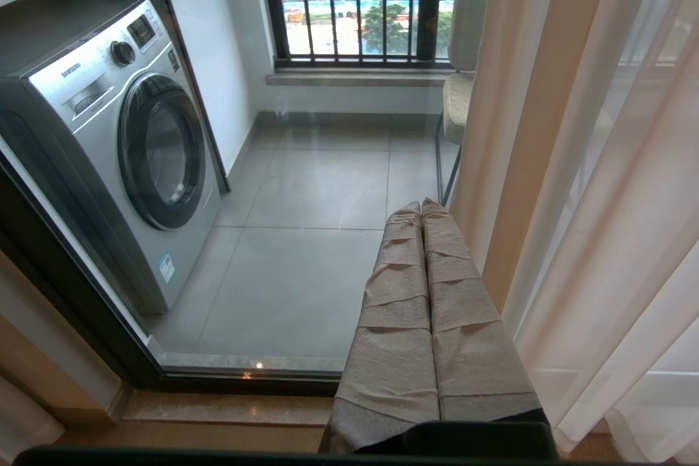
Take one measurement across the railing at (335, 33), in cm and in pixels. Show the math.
Physical size ≈ 74.8 cm
Endpoints: (273, 33), (436, 33)
Apparent size = 436 - 273 = 163 px
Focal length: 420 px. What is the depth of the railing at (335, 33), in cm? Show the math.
Depth = focal length × physical size / apparent size = 420 × 74.8 / 163 = 192.7 cm
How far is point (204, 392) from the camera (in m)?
1.18
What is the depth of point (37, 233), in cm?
75.4
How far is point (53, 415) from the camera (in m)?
1.07
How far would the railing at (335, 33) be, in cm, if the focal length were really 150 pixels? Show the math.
Depth = focal length × physical size / apparent size = 150 × 74.8 / 163 = 68.8 cm
